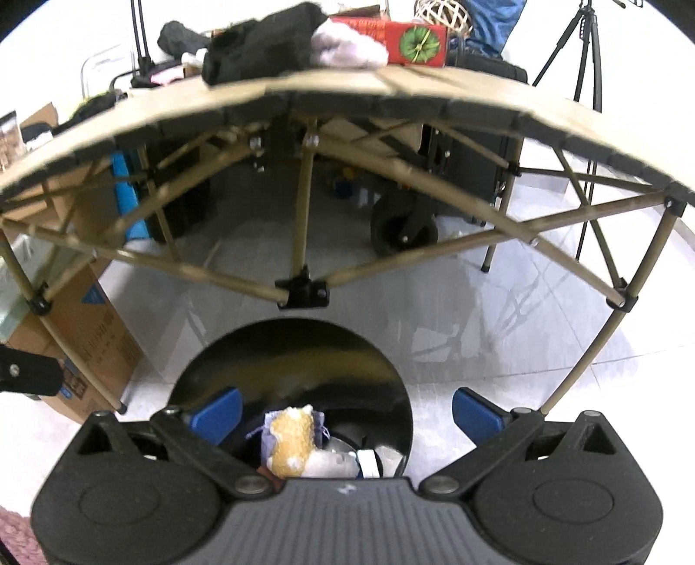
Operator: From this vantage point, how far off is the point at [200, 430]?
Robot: 9.0 cm
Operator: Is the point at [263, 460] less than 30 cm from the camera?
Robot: no
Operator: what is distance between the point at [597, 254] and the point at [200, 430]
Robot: 125.6 cm
